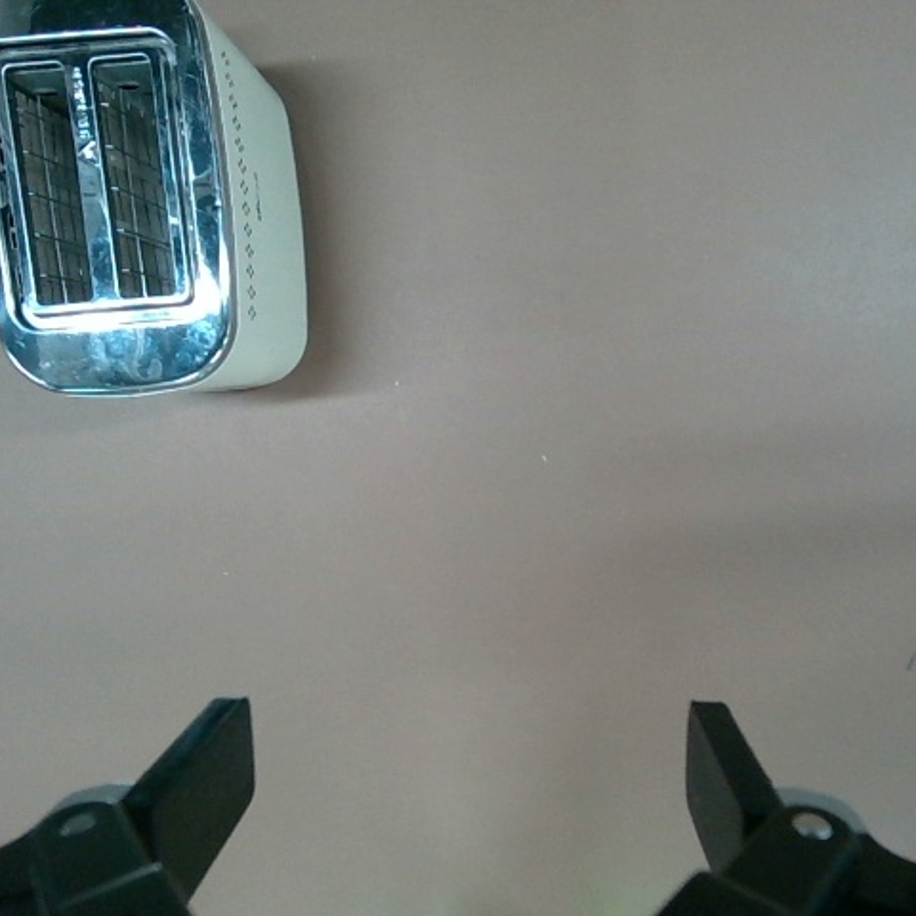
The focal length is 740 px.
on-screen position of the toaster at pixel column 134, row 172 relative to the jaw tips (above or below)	above
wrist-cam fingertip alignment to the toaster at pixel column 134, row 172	229 millimeters to the left, 219 millimeters up
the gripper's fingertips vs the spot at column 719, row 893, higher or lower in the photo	higher
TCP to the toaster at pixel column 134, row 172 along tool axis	315 millimeters
